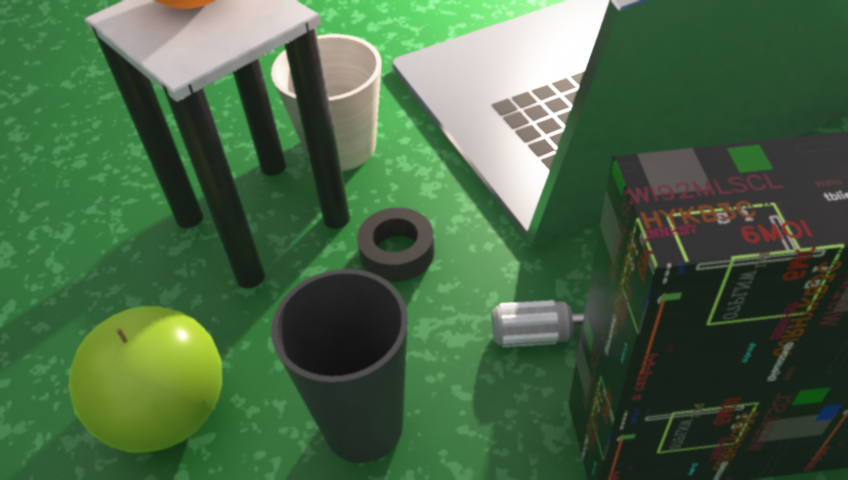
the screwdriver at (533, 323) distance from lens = 0.476 metres
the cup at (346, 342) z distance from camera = 0.440 metres
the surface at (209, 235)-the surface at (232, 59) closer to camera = the surface at (232, 59)
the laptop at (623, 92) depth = 0.413 metres
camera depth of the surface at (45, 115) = 0.677 metres
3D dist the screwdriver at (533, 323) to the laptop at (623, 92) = 0.150 metres
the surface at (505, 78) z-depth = 0.659 metres
